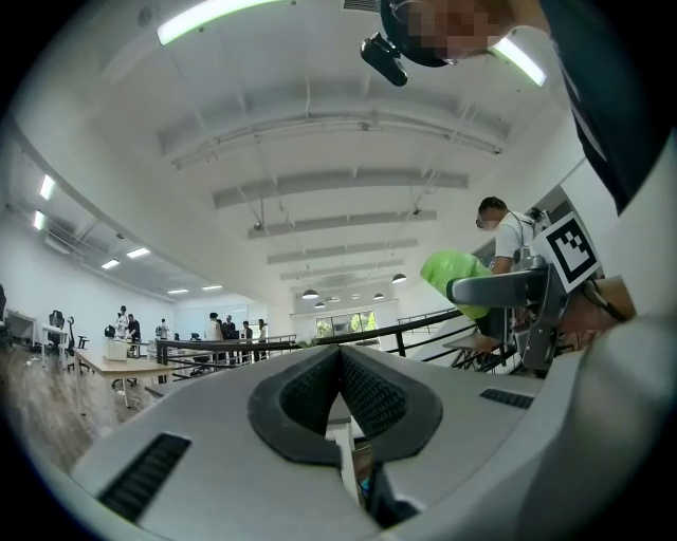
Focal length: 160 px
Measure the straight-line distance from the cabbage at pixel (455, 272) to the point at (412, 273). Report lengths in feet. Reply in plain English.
Straight line: 23.5 ft.
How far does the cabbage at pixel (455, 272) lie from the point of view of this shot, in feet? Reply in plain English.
It's 0.5 ft away.
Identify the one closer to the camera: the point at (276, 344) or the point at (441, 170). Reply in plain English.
I'd say the point at (276, 344).
